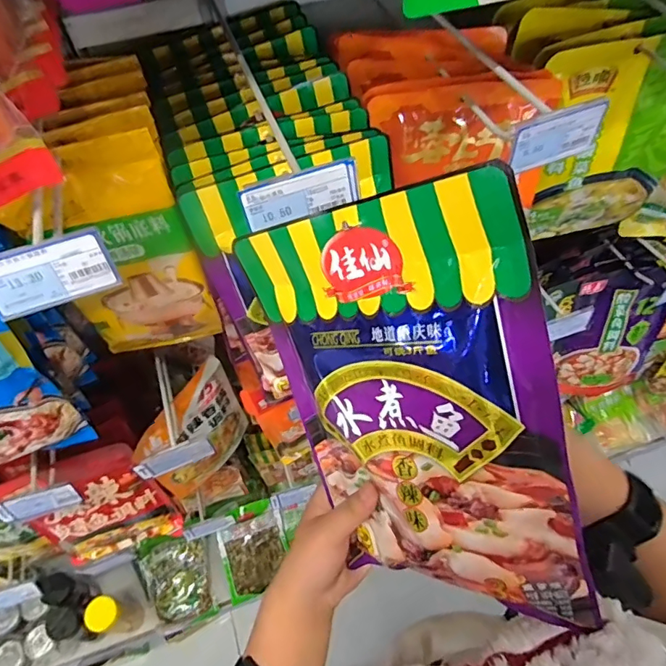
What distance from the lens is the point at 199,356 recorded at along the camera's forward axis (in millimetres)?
787

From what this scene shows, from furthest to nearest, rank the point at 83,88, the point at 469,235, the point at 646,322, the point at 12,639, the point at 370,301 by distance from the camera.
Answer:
1. the point at 12,639
2. the point at 646,322
3. the point at 83,88
4. the point at 370,301
5. the point at 469,235

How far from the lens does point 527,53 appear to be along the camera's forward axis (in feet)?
1.826

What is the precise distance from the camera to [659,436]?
1.374 m

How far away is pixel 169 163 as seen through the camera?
434 millimetres

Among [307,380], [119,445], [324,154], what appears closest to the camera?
[307,380]

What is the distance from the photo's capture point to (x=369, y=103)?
479mm

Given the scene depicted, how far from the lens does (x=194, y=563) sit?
3.960ft

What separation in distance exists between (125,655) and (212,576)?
0.310 meters

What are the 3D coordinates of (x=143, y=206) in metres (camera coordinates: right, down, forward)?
(-0.177, -0.117, 0.462)

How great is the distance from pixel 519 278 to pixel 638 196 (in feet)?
2.006

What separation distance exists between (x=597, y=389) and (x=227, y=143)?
0.857 m

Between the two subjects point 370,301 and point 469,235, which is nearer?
point 469,235

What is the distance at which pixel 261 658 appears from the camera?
34.5 centimetres

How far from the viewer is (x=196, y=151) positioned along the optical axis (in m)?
0.432

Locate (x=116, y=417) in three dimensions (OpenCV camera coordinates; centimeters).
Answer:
(-30.7, 12.1, 69.8)

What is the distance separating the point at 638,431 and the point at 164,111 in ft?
4.764

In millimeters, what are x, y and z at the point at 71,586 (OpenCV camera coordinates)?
(-579, 562, 1083)

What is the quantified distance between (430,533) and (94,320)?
1.461 feet

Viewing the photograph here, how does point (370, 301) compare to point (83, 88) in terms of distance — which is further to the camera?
point (83, 88)

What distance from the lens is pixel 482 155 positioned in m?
0.515

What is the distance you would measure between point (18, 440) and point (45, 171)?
33.2 centimetres

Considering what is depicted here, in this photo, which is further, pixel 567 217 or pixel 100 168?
pixel 567 217
